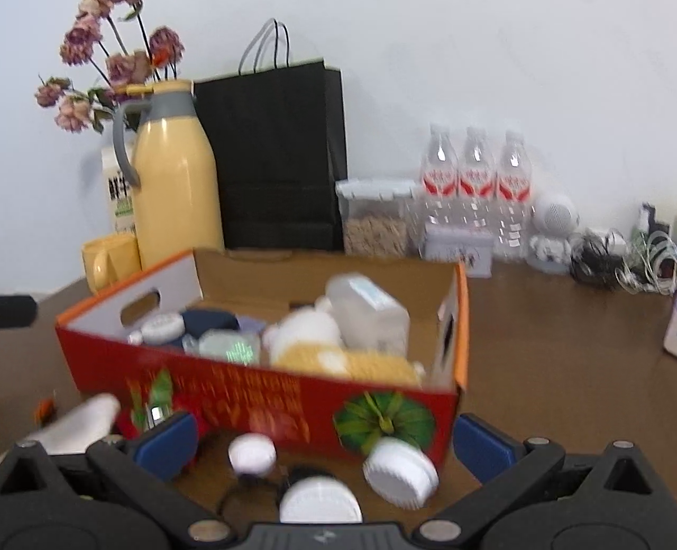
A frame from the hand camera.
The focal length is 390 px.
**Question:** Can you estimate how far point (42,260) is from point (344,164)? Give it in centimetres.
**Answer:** approx. 99 cm

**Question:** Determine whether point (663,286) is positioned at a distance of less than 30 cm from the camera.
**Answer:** no

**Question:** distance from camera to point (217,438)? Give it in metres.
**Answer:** approx. 0.25 m

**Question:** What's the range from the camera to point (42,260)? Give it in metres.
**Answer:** approx. 0.98 m

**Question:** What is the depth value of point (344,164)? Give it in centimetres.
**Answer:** approx. 65 cm

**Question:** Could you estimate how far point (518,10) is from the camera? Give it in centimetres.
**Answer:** approx. 52 cm

